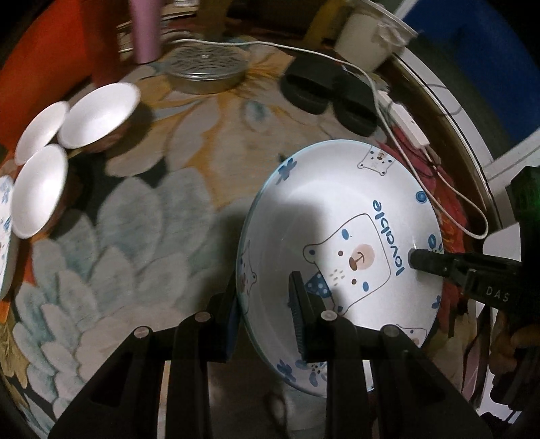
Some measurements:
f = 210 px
What's the depth to the table seen at (142,216)? Answer in a sentence. Answer: The depth is 18.7 centimeters.
Give me the depth of the bear plate seen at (341,216). Answer in a sentence. Answer: It's about 15.0 centimeters away.
How far is the bear plate seen at (341,216) located from the table seen at (142,216)? Tell me briefly. Answer: Somewhere around 18.9 centimeters.
Give me the range from the camera to the spot at (374,69). Answer in a sentence. Answer: The camera is 49.3 centimeters from the spot at (374,69).
Need to know how much deeper the spot at (126,85) is than the spot at (315,176). Tell me briefly. Answer: 3.2 centimeters more distance.
distance camera the spot at (114,223)
Answer in a sentence. Answer: The spot at (114,223) sits about 17.5 centimeters away.
So which is further, the spot at (237,115) or the spot at (234,257)? Answer in a sentence. Answer: The spot at (237,115) is farther.
Need depth of the spot at (324,154) from the camera. Answer in a sentence. Answer: It's about 13.3 centimeters away.
